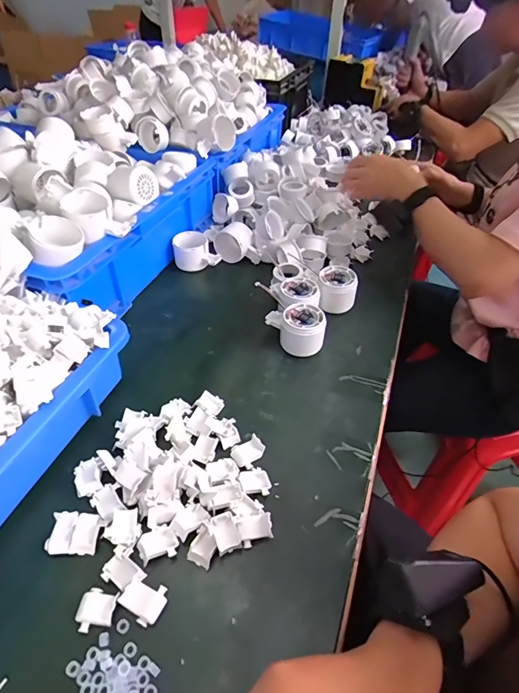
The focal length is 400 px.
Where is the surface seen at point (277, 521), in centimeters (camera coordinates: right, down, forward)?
(1.7, 16.5, 37.9)

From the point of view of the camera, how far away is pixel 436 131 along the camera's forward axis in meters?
1.225

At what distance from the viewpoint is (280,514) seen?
38.4 centimetres

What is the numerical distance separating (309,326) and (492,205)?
0.440 m

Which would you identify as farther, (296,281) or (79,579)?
(296,281)

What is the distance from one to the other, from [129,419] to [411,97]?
1.456 meters

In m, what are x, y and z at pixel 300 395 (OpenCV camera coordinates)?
(0.051, 0.061, 0.497)

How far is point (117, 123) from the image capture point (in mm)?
713

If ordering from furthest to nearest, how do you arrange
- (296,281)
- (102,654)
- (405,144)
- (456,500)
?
(405,144)
(456,500)
(296,281)
(102,654)

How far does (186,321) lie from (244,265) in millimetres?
179

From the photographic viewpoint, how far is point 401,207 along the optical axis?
2.004 ft

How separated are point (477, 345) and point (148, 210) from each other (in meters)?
0.627

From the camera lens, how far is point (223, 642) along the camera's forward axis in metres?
0.314

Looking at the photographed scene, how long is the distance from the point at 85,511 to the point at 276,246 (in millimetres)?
473

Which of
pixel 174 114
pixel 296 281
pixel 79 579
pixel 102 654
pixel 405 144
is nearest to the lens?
pixel 102 654

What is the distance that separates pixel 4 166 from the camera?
566mm

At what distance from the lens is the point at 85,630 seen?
12.30 inches

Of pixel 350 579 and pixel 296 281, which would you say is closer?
pixel 350 579

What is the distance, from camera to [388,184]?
73.3 centimetres

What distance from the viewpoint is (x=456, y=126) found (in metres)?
1.187

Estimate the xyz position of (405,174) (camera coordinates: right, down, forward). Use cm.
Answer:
(25.4, -29.9, 69.9)

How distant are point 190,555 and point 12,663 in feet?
0.473
